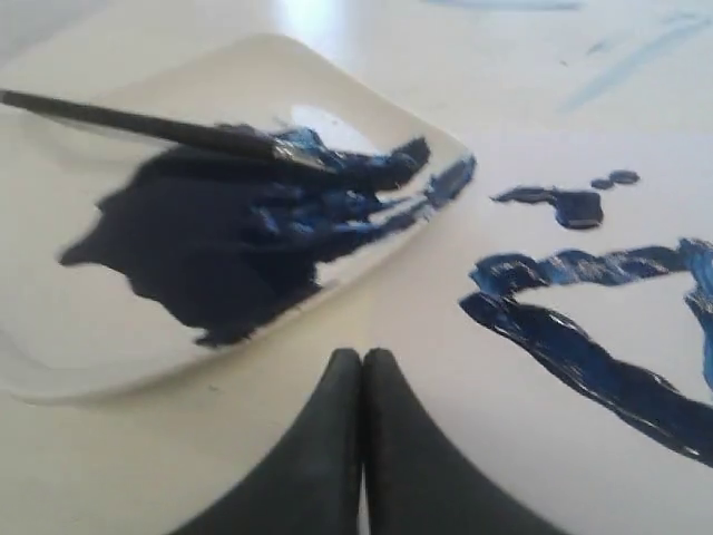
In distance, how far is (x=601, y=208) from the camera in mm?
261

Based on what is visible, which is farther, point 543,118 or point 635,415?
point 543,118

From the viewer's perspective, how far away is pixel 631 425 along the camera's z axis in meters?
0.19

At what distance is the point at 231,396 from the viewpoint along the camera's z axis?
0.21 metres

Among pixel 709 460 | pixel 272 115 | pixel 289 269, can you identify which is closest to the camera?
pixel 709 460

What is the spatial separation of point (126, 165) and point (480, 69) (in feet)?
0.77

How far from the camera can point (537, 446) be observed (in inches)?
7.27

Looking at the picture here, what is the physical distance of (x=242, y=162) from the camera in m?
0.30

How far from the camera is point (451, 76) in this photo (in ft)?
1.22

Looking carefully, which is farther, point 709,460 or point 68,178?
point 68,178

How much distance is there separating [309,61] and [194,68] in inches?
3.29

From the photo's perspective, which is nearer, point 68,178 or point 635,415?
point 635,415

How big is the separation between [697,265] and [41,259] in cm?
29.8

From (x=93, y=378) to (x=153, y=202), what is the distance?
0.10m

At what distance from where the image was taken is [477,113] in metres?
0.33

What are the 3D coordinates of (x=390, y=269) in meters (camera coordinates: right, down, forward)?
(0.016, 0.012, 0.247)

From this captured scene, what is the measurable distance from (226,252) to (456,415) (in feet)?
0.41

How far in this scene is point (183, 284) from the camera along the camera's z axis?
24.4cm

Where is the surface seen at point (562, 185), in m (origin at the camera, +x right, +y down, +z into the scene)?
(0.104, -0.029, 0.276)

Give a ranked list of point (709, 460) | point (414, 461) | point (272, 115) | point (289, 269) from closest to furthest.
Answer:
1. point (414, 461)
2. point (709, 460)
3. point (289, 269)
4. point (272, 115)

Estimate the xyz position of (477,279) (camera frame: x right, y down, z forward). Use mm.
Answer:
(53, 16, 238)

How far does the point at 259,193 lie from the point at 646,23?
31.3cm

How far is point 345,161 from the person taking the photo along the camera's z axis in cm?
29.4
